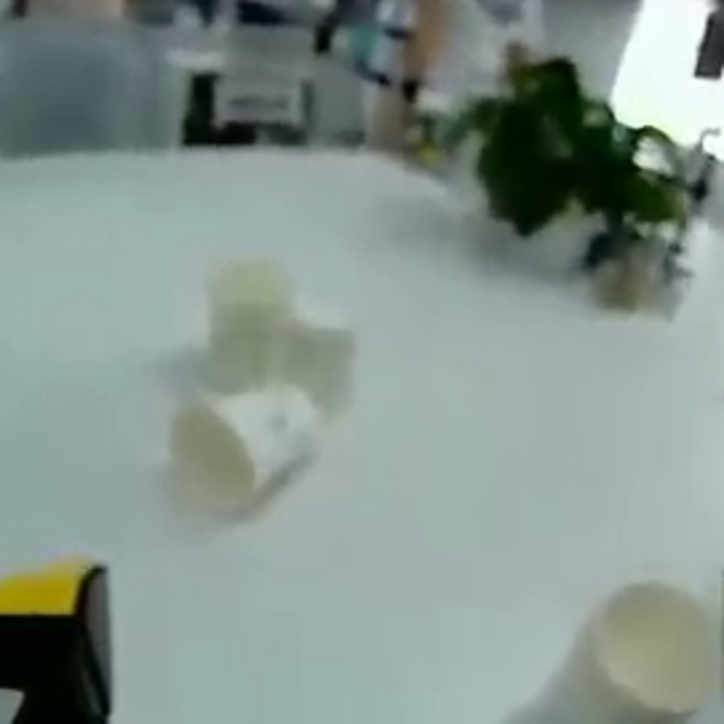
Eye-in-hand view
I'm wondering whether the white paper cup located at (241, 444) is less wide than 0.1 m.
Answer: yes
Guess how far the white paper cup located at (241, 444) is from the lens. Answer in a sentence.
Answer: It's 0.321 m away.
